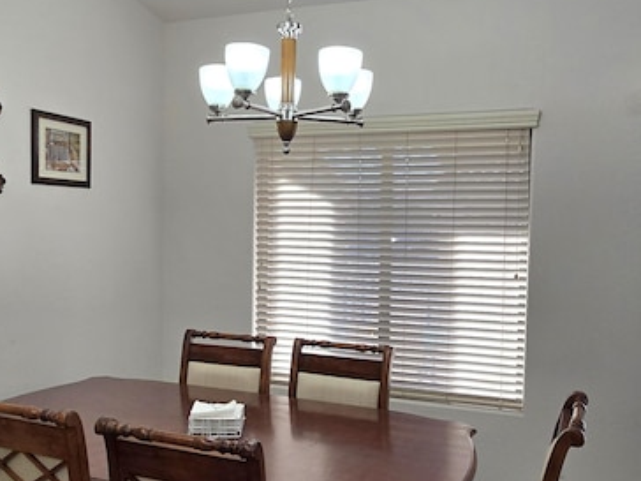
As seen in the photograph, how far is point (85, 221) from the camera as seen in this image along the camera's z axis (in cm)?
326

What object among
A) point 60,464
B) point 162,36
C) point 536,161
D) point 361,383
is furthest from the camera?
point 162,36

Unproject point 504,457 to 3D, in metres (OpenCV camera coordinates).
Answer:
(0.92, 1.09, 3.29)

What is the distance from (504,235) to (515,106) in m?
0.63

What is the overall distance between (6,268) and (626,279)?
2806mm

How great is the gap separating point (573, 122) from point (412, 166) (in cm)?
79

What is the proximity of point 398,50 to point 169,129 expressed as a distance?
1429 mm

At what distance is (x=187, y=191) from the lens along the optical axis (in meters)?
3.87

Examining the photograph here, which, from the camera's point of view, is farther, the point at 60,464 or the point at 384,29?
the point at 384,29

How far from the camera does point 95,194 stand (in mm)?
3329

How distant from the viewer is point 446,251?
3405 mm

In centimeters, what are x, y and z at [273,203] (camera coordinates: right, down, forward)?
(-27, -21, 373)

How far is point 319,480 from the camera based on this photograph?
73.8 inches

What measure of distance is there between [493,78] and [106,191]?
2063mm

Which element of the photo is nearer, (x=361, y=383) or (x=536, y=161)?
(x=361, y=383)

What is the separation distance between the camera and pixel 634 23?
3051 millimetres

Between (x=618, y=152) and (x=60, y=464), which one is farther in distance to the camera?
(x=618, y=152)

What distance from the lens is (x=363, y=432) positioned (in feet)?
7.59

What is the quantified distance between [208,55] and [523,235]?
203 cm

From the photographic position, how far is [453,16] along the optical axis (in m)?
3.32

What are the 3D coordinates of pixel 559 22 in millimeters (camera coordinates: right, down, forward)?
(1122, -1030, 3161)

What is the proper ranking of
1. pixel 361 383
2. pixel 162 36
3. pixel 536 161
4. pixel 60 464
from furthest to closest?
pixel 162 36
pixel 536 161
pixel 361 383
pixel 60 464

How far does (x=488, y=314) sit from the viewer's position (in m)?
3.35
